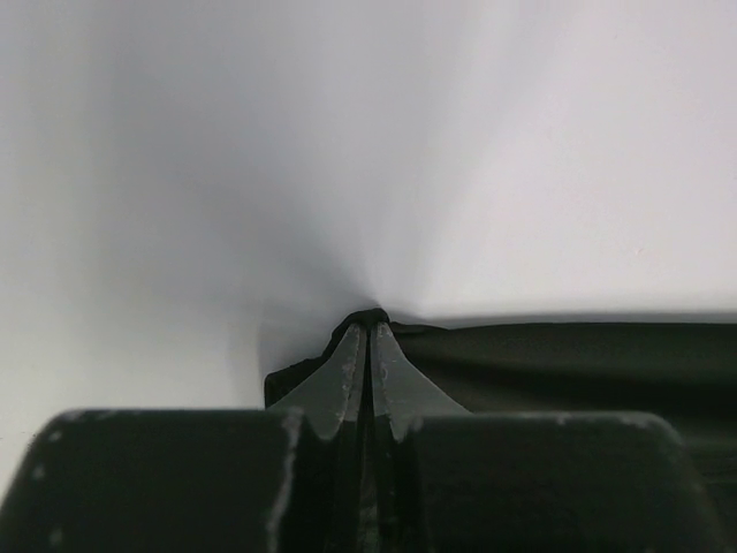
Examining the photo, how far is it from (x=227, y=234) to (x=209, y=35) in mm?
54

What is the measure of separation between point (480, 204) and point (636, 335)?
8.5 centimetres

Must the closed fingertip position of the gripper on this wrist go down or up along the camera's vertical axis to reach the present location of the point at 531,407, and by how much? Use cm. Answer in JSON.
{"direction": "down", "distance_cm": 3.3}

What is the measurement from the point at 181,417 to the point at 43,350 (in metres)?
0.14

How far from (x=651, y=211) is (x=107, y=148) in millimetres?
176

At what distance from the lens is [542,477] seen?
2.8 centimetres

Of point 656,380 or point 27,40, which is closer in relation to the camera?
point 27,40

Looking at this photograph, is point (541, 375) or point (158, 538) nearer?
point (158, 538)

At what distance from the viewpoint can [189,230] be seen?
130 millimetres

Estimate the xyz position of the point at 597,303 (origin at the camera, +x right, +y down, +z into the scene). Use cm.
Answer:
(8.7, 1.1, 16.6)

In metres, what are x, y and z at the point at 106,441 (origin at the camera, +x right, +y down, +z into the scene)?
(-0.018, 0.011, 0.029)

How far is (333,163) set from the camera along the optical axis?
0.13 meters

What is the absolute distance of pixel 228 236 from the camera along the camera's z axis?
133 millimetres

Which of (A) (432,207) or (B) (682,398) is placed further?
(B) (682,398)

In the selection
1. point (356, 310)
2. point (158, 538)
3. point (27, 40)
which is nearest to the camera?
point (158, 538)

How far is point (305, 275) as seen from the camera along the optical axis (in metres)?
0.14

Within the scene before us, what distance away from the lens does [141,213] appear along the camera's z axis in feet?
0.41

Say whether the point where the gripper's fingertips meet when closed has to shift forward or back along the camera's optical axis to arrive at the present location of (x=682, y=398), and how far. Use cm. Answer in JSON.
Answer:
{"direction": "forward", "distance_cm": 2.6}

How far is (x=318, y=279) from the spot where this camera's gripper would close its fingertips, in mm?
24

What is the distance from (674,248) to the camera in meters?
0.16

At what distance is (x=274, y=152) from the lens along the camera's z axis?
0.12 meters

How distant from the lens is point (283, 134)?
0.12 meters

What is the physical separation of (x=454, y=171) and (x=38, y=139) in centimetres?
11.7

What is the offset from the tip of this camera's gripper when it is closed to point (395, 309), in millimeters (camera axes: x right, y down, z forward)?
(10, -6, 3)

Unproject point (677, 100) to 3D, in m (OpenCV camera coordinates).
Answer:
(0.099, -0.057, 0.138)

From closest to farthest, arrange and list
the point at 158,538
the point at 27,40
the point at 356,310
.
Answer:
1. the point at 158,538
2. the point at 27,40
3. the point at 356,310

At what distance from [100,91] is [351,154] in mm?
68
